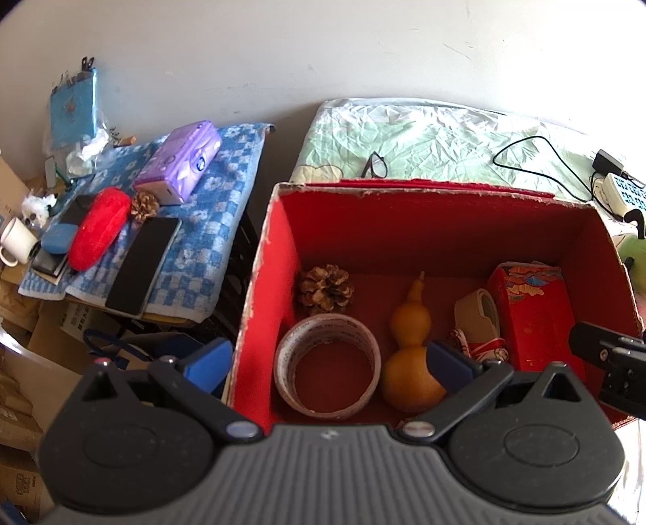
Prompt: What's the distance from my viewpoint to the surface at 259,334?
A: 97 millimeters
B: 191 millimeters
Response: B

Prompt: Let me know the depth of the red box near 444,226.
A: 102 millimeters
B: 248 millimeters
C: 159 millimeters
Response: B

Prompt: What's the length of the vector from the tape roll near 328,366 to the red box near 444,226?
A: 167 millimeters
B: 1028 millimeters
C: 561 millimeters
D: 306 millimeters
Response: A

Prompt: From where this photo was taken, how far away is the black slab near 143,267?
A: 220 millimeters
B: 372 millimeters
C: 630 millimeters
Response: B

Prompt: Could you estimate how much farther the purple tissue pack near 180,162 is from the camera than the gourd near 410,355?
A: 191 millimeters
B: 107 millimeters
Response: A

